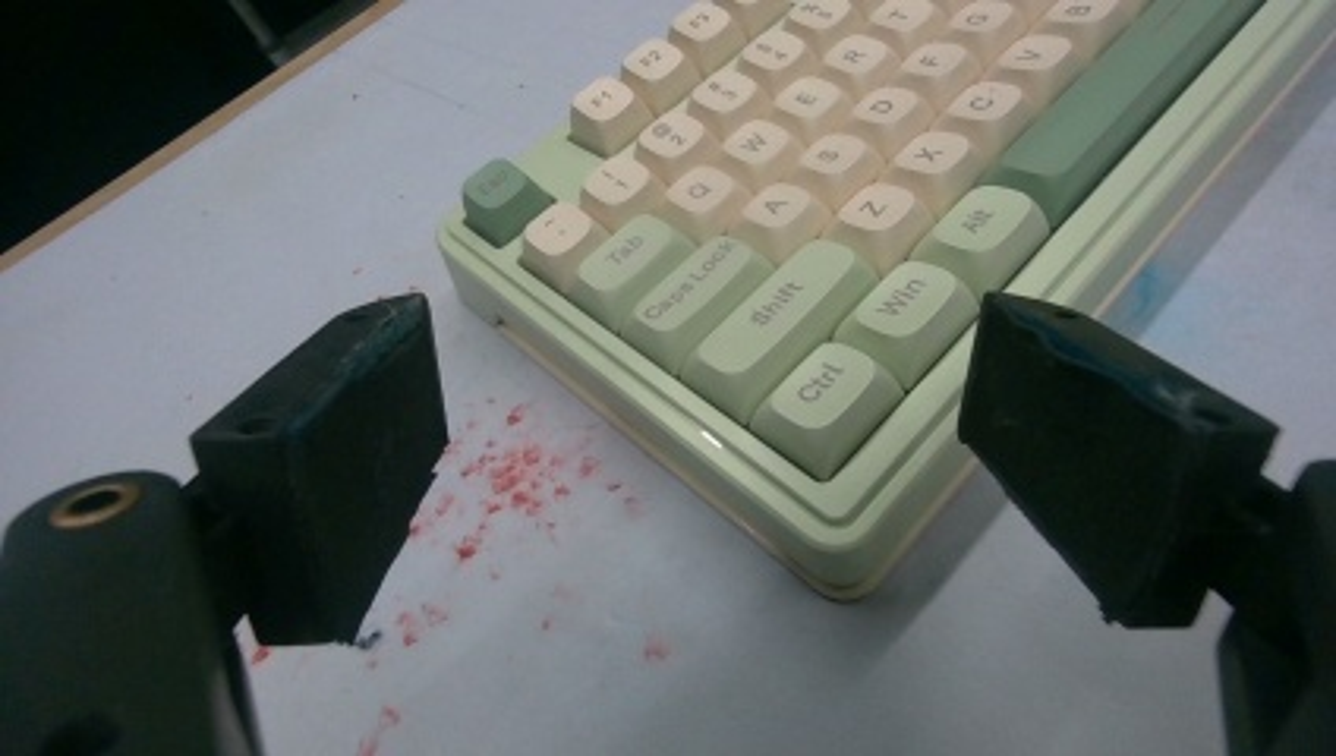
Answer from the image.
> If the space bar tows the Ctrl key at x=836, y=395 behind it, which way is the pair heading in the image, right or left?
right
> If the space bar slid into the Ctrl key at x=836, y=395, which way would the Ctrl key at x=836, y=395 get knocked from the camera's view, left or right?
left
